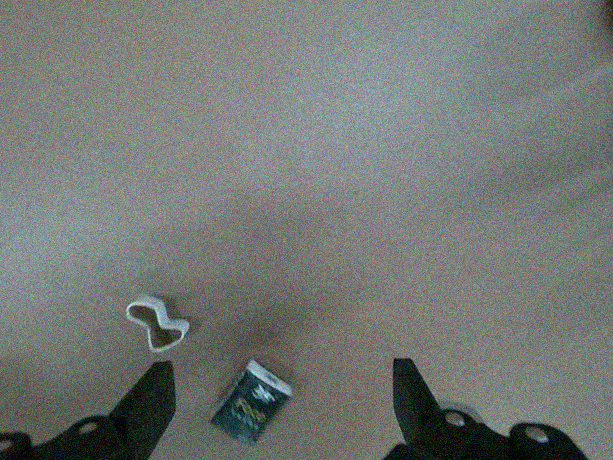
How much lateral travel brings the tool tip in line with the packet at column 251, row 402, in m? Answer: left by 0.046
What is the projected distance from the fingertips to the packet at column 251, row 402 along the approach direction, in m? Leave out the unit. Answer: 0.201
